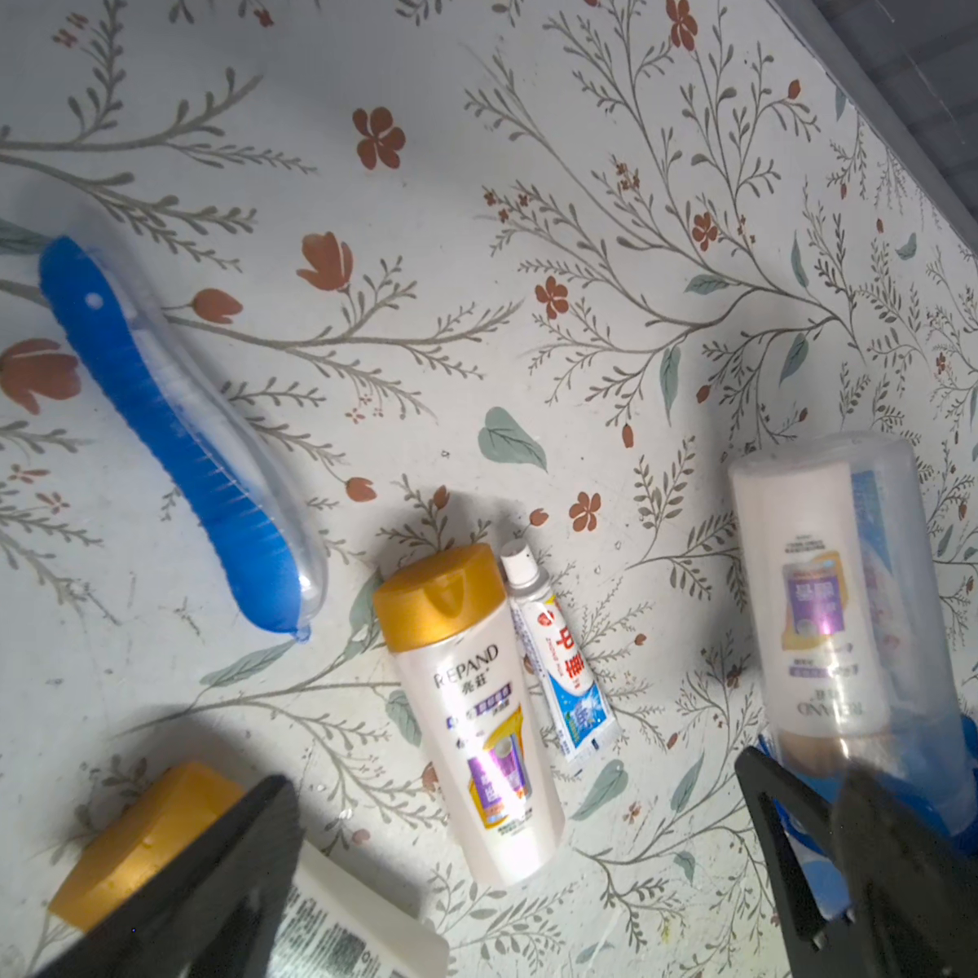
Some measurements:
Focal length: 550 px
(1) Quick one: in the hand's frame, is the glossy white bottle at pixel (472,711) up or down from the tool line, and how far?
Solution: Down 5.5 cm.
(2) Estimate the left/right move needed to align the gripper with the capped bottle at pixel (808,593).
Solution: Right 9.0 cm.
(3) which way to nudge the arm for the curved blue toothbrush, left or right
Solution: Left.
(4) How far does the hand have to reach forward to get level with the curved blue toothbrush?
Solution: 6.6 cm.
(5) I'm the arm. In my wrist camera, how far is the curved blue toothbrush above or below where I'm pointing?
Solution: Up 3.8 cm.
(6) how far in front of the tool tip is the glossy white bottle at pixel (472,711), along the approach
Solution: 6.9 cm.
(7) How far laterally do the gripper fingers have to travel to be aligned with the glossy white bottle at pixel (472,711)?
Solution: Left 2.8 cm.
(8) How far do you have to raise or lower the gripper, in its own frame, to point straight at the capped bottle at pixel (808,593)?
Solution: Down 3.2 cm.
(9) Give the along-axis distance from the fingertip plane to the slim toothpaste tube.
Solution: 9.8 cm.
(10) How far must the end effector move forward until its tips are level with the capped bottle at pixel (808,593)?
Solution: 9.7 cm.
